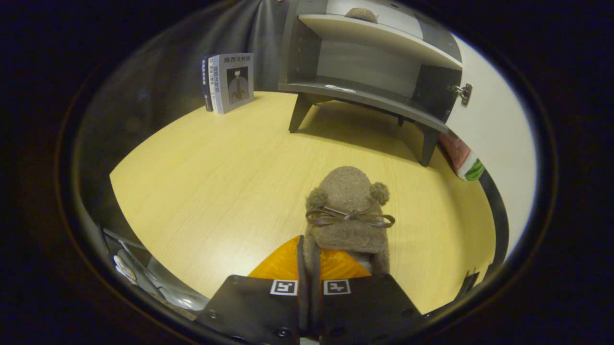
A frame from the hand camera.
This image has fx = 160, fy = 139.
(1) Which is farther away in this picture, the grey shoe cabinet at pixel [364, 96] or the spot at [213, 112]? Tell me briefly.
Solution: Probably the spot at [213, 112].
(2) Is the spot at [278, 138] out past 80 cm from the camera?
Solution: no
(3) How far is the spot at [260, 241] from where the picture was taken? (Unit: cm) Tell me briefly.
Solution: Somewhere near 17.4 cm.
(4) Report the depth value at the spot at [293, 246]. (Unit: cm) Answer in a sentence.
Solution: It's 12.7 cm away.
(5) Which one is more in the foreground, the spot at [242, 206] or the spot at [235, 150]? Answer in a sentence.
Solution: That would be the spot at [242, 206].
(6) Tell me the distance between the camera and the spot at [283, 103]. (Unit: cm) Answer in a sentence.
Solution: It's about 48.6 cm away.
